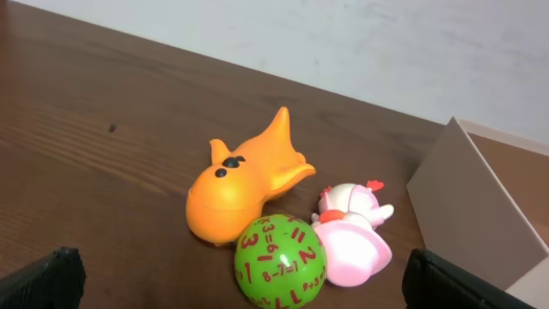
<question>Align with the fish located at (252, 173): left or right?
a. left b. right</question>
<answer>b. right</answer>
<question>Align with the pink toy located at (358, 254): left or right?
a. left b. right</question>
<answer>b. right</answer>
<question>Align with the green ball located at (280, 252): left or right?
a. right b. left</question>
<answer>a. right</answer>
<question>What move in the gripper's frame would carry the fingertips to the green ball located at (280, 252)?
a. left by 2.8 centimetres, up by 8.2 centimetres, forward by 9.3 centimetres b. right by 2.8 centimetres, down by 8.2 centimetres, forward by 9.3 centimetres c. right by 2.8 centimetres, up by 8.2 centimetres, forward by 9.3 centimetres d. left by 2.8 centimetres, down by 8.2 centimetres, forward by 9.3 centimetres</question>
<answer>b. right by 2.8 centimetres, down by 8.2 centimetres, forward by 9.3 centimetres</answer>
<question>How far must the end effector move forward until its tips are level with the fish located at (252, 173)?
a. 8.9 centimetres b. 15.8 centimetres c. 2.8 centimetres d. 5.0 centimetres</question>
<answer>b. 15.8 centimetres</answer>
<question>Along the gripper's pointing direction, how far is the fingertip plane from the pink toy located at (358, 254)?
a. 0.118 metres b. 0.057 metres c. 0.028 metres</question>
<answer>a. 0.118 metres</answer>
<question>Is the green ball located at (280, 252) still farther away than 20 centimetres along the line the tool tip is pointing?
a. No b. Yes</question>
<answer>a. No</answer>
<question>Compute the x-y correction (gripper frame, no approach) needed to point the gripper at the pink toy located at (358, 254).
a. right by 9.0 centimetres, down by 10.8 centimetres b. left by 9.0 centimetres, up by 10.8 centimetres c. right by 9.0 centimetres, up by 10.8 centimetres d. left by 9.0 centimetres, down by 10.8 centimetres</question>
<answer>a. right by 9.0 centimetres, down by 10.8 centimetres</answer>
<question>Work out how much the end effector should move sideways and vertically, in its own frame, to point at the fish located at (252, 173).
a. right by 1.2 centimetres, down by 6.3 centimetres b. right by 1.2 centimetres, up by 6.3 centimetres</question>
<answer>a. right by 1.2 centimetres, down by 6.3 centimetres</answer>
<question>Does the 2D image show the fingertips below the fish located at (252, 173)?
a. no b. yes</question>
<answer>b. yes</answer>
